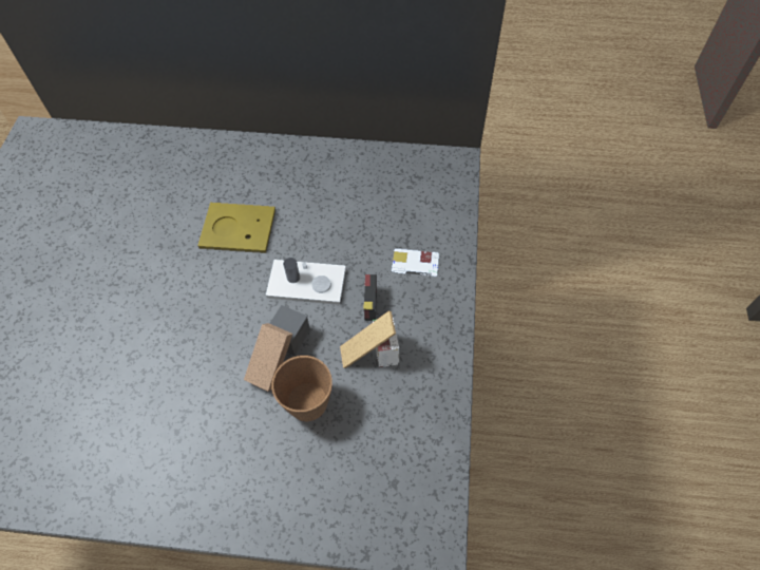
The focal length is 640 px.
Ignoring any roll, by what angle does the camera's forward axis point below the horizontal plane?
58 degrees.
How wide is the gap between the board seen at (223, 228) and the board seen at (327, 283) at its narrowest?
30 millimeters.
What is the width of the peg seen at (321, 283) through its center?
35 millimeters.
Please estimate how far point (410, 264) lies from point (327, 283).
164 millimeters.
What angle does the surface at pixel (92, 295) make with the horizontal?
0 degrees.
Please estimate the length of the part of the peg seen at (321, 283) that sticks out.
7 millimeters.
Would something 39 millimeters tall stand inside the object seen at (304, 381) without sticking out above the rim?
Yes.
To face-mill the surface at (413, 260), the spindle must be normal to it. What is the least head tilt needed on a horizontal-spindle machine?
90 degrees.
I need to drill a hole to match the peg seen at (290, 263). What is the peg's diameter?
26 millimeters.
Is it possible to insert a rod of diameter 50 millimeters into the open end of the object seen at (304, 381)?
Yes.
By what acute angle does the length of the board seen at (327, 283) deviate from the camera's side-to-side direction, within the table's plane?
6 degrees.
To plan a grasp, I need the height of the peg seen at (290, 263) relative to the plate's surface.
48 millimeters.
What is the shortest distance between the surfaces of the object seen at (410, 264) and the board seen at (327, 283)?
88 millimeters.
